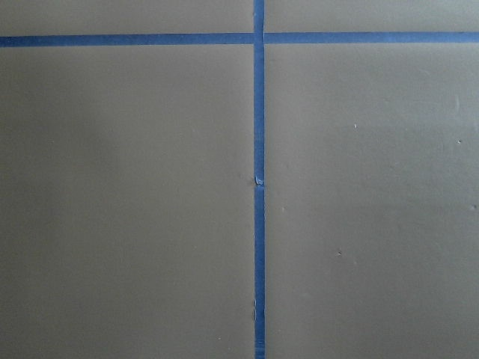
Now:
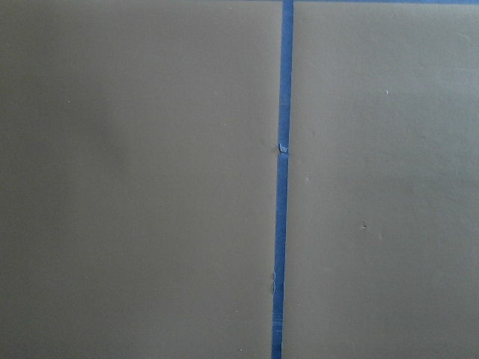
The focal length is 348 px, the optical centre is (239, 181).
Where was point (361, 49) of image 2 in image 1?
[329, 87]
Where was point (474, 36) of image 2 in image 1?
[434, 71]
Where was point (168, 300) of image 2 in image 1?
[153, 330]
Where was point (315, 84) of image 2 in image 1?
[287, 120]
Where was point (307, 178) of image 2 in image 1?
[283, 208]
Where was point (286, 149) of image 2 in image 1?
[262, 182]
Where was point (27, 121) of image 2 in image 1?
[14, 161]
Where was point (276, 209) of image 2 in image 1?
[255, 238]
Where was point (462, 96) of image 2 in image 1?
[426, 128]
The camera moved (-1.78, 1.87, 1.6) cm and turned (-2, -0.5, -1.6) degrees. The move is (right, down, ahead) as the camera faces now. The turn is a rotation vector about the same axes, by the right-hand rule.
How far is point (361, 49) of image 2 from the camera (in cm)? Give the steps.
In image 1: (329, 87)
Lens distortion: small
Corrected for the turn = (329, 87) rotated by (2, 0.5, 1.6) degrees = (336, 76)
Disparity in y = 76 - 49 = 27 px
Pixels from centre = 76 - 181 = -105 px
Depth = (focal length * move down - pixels from centre * move ahead) / disparity = (348 * 1.87 - (-105) * 1.6) / 27 = (650.76 - (-168)) / 27 = 818.76 / 27 = 30.3 cm
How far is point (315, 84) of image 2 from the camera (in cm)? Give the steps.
In image 1: (287, 120)
Lens distortion: small
Corrected for the turn = (287, 120) rotated by (2, 0.5, 1.6) degrees = (292, 109)
Disparity in y = 109 - 84 = 25 px
Pixels from centre = 109 - 181 = -72 px
Depth = (focal length * move down - pixels from centre * move ahead) / disparity = (348 * 1.87 - (-72) * 1.6) / 25 = (650.76 - (-115.2)) / 25 = 765.96 / 25 = 30.6 cm
